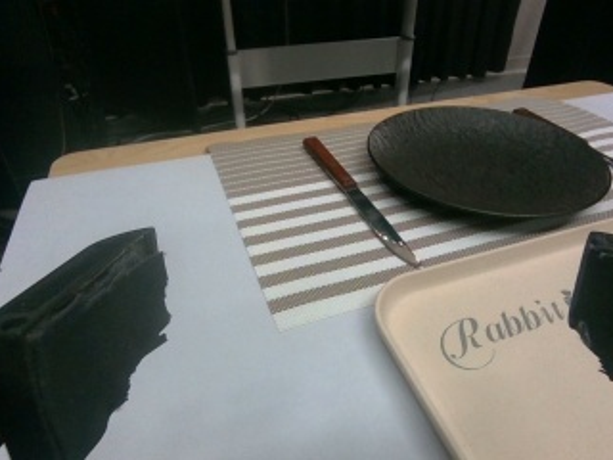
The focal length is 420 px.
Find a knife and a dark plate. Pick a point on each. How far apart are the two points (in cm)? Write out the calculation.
Knife: at (320, 154), depth ≈ 39.6 cm
Dark plate: at (483, 160), depth ≈ 39.1 cm
Gap in the image plane ≈ 15.3 cm
Depth gap = 39.6 − 39.1 = 0.5 cm
Total distance = √(gap in the image plane² + depth gap²) = √(15.3² + 0.5²) = 15.3 cm
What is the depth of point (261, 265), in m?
0.286
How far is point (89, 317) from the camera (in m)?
0.064
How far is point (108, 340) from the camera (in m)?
0.069
